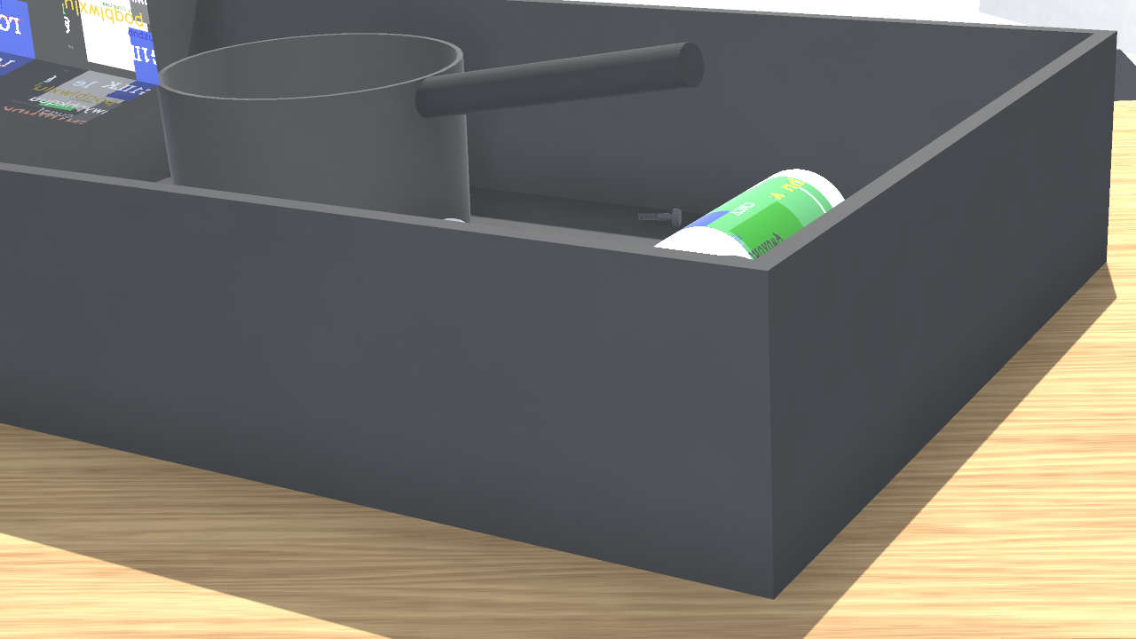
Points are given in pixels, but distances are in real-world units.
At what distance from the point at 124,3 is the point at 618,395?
47.6cm

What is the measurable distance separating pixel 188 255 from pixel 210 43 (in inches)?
20.29

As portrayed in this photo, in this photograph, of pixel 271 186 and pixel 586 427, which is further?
pixel 271 186

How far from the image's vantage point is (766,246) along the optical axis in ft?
2.838

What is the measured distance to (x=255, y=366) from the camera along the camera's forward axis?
0.744 meters

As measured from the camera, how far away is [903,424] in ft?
2.419

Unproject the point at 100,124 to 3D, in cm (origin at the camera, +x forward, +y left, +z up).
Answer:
(115.7, 28.8, 12.0)

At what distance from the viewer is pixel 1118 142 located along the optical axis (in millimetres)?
1182

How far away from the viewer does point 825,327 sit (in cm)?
65.6

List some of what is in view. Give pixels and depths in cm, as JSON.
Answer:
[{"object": "bolt", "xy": [672, 216], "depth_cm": 105.0}]

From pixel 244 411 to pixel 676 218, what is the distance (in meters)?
0.363

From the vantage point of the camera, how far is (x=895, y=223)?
2.296 feet

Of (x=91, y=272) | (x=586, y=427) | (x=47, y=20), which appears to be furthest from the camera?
(x=47, y=20)

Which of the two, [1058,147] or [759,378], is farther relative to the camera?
[1058,147]

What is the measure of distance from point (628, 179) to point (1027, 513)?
0.443 metres

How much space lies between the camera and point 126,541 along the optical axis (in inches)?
28.29

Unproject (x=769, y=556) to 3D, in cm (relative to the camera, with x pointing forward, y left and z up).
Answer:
(64.3, -6.9, -8.1)

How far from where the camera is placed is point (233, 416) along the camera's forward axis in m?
0.759
